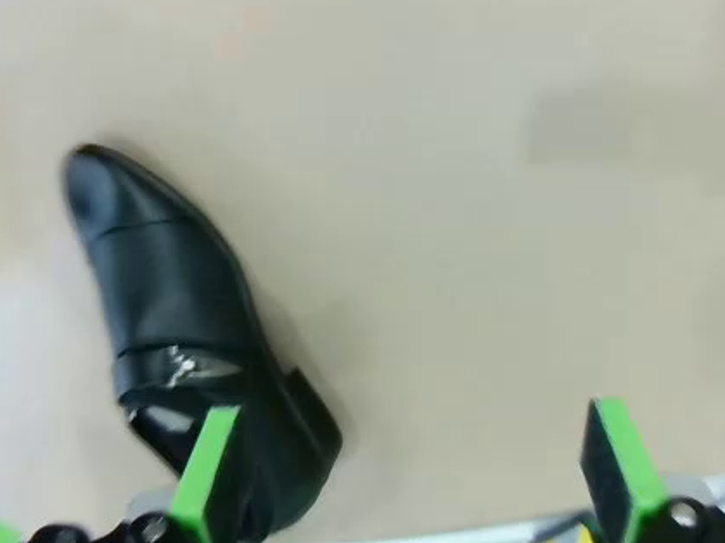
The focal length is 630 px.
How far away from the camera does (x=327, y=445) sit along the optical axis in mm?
399

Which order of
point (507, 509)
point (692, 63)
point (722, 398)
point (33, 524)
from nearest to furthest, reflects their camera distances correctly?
point (692, 63) → point (722, 398) → point (507, 509) → point (33, 524)

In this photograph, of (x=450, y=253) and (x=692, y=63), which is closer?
(x=692, y=63)

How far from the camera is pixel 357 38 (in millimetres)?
302

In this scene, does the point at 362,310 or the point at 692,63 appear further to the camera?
the point at 362,310

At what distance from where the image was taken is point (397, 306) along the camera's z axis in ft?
1.176

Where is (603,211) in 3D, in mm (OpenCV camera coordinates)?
(116, -28, 288)

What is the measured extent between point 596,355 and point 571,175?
10.1 cm

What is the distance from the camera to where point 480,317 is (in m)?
0.339

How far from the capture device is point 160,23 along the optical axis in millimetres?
346

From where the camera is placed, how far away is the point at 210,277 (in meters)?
0.369

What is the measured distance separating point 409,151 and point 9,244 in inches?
15.37

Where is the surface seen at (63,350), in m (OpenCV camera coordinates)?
(-0.274, 0.074, 0.528)

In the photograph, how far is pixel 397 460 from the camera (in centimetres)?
41.0

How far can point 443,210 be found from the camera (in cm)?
32.2

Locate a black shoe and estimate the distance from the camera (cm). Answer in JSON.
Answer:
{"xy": [168, 298], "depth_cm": 35.9}

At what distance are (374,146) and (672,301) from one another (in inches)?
6.84

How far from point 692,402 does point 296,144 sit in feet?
0.860
